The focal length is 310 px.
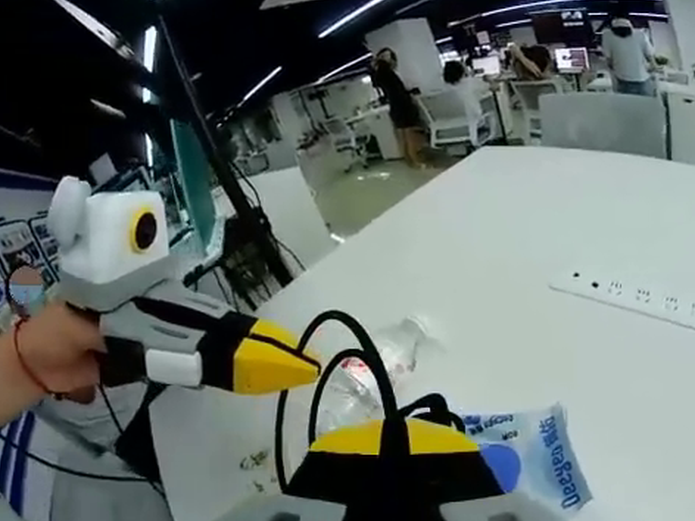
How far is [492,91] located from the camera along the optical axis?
252.5cm

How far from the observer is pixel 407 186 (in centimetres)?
322.3

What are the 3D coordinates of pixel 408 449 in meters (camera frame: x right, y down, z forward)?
(0.016, 0.054, 0.076)

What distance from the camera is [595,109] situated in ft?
2.121

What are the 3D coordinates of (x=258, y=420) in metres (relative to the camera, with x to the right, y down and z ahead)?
(-0.122, 0.204, 0.357)

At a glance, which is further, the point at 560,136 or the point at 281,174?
the point at 281,174

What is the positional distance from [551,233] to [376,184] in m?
3.346

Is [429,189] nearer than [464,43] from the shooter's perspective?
Yes

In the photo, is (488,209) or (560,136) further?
(560,136)

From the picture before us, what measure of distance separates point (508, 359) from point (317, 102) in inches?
225.47

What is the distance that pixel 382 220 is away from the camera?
0.719 meters

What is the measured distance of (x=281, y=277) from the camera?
729 millimetres

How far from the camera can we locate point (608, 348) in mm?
230

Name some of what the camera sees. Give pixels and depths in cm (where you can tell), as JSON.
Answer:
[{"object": "clear water bottle", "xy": [402, 351]}, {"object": "blue-and-white packet", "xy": [542, 459], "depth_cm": 17.5}, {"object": "flat white socket panel", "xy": [651, 305], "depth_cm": 23.1}, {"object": "cable", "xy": [279, 424]}]

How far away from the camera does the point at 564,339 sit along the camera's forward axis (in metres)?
0.270

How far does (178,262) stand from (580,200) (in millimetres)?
819

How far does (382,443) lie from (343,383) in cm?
22.8

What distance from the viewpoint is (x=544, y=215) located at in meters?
0.477
